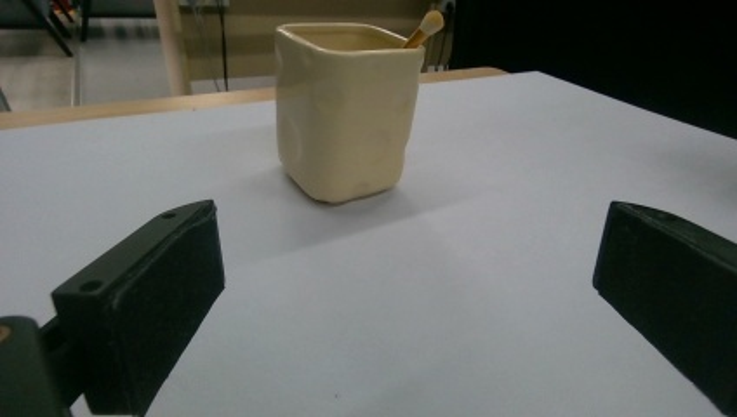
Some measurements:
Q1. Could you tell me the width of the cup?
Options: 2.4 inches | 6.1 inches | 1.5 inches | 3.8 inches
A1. 3.8 inches

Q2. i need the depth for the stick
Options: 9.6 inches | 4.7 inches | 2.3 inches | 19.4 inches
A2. 9.6 inches

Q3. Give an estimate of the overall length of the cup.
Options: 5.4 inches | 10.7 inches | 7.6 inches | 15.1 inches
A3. 5.4 inches

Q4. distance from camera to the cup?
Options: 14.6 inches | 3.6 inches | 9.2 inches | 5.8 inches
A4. 9.2 inches

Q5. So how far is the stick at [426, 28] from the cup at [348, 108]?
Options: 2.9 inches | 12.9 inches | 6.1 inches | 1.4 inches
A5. 2.9 inches

